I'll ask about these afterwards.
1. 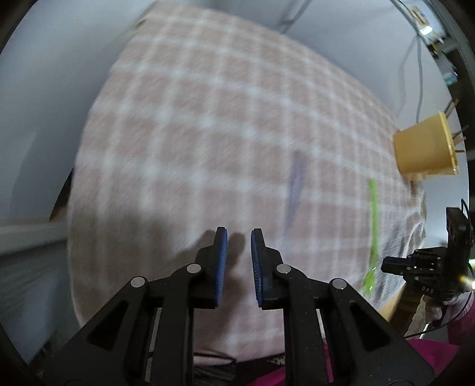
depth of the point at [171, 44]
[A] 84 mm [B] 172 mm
B
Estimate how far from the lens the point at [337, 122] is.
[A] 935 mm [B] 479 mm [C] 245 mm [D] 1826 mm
C
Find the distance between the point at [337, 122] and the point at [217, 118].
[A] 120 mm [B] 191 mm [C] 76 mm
B
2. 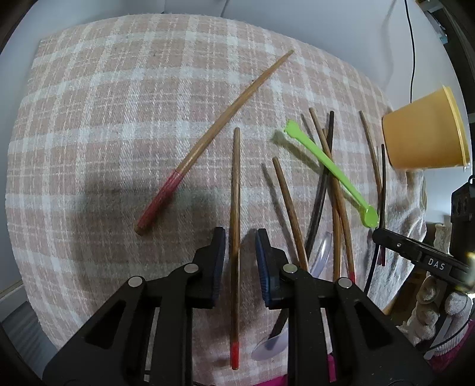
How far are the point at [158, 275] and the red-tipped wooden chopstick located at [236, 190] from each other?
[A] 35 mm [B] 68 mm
B
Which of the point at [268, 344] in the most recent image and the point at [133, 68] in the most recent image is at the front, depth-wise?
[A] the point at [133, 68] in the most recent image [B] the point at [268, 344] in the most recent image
A
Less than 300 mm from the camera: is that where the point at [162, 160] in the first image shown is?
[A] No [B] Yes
B
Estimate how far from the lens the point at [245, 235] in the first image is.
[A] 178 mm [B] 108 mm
A
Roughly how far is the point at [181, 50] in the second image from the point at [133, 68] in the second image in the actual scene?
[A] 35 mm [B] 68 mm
A
